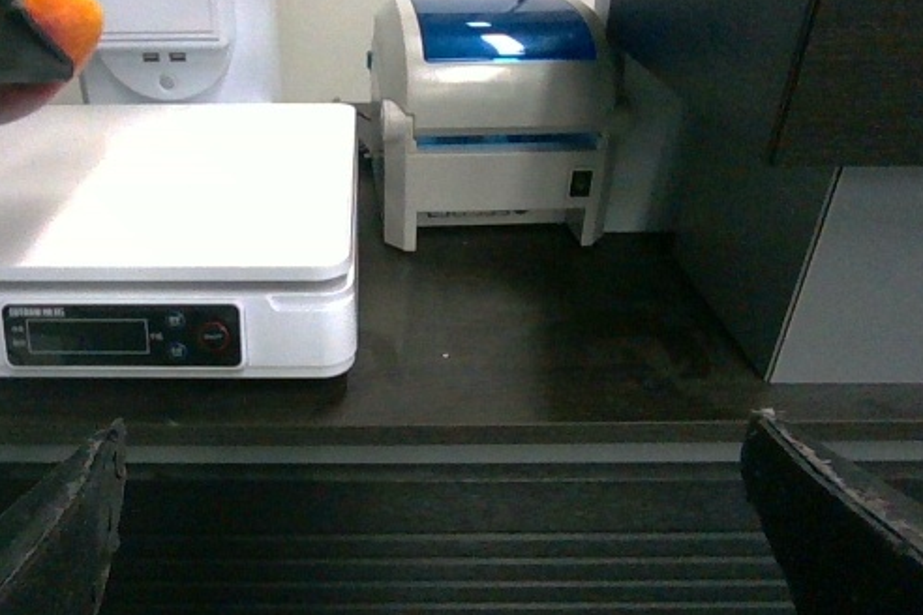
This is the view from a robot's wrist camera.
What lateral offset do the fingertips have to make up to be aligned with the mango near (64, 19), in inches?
5.7 in to the left or so.
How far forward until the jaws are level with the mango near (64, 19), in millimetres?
275 mm along the approach axis.
